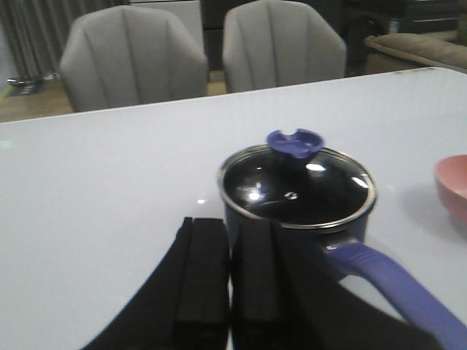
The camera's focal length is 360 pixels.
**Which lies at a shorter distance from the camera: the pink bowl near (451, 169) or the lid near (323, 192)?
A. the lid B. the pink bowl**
A.

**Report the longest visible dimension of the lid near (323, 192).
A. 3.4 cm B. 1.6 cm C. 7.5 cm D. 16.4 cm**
D.

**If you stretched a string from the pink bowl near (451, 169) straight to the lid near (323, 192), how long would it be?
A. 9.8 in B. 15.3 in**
A.

